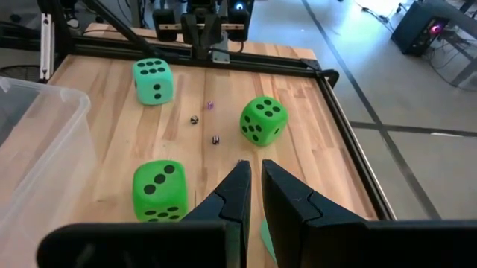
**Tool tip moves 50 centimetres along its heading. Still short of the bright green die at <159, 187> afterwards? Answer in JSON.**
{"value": false}

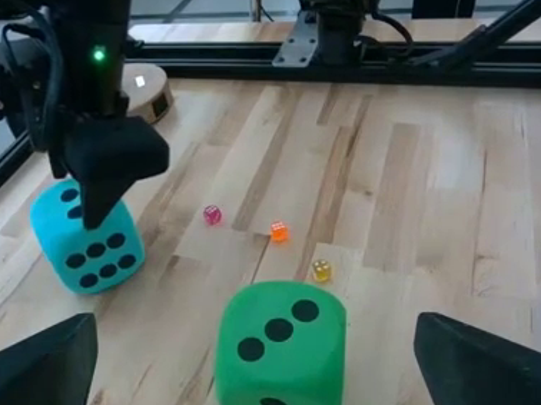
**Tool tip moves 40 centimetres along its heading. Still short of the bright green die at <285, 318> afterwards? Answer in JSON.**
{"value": false}

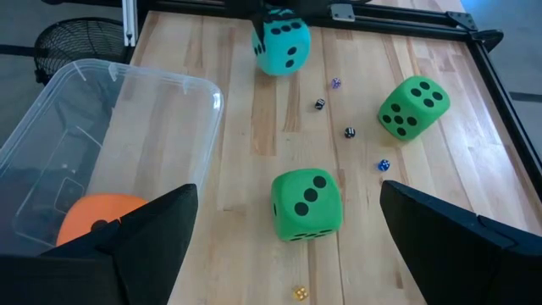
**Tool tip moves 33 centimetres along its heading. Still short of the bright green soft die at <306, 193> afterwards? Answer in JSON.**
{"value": false}

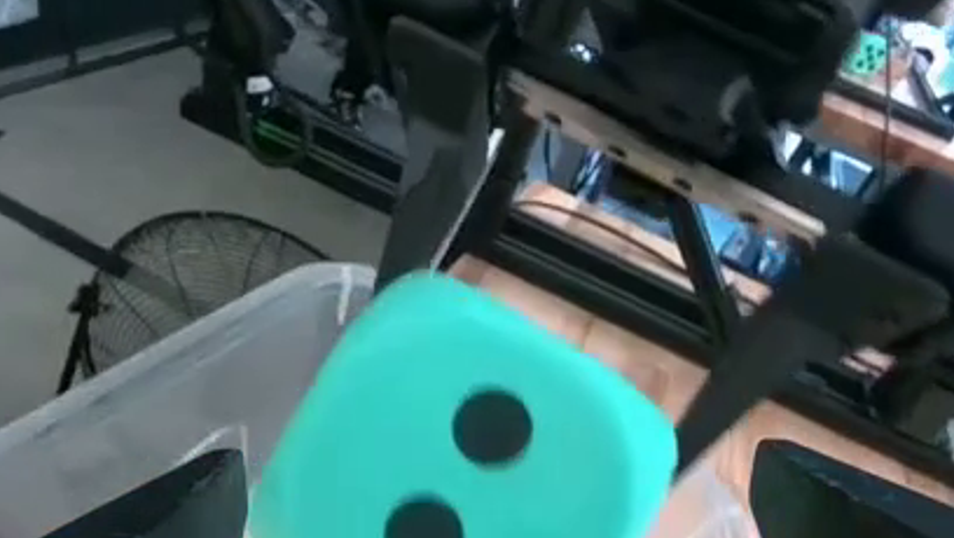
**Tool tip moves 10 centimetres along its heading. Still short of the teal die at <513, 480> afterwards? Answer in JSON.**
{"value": false}

